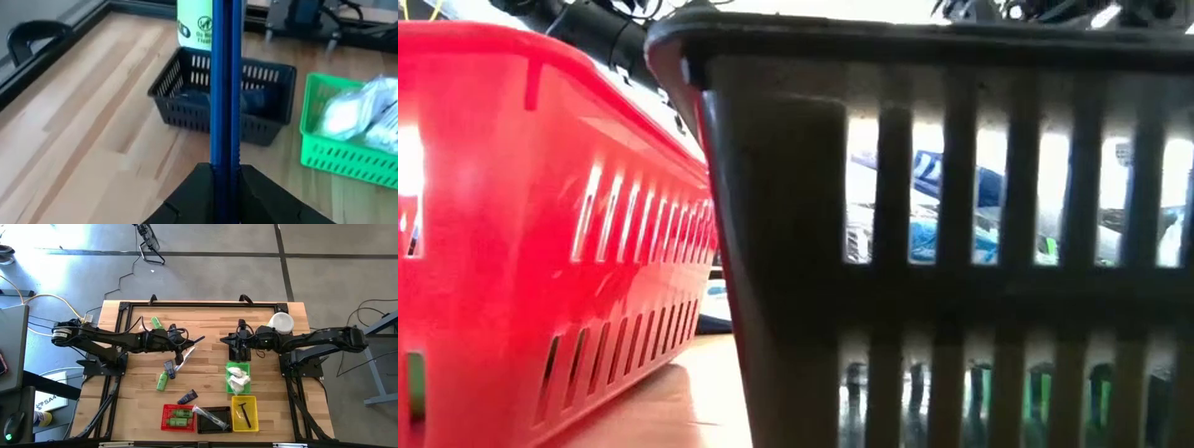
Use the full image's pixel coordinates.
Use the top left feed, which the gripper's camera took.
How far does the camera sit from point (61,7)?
around 2739 mm
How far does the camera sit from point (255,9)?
around 615 mm
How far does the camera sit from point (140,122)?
around 388 mm
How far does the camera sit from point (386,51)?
around 534 mm
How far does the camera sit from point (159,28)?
around 583 mm
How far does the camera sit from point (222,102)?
around 105 mm
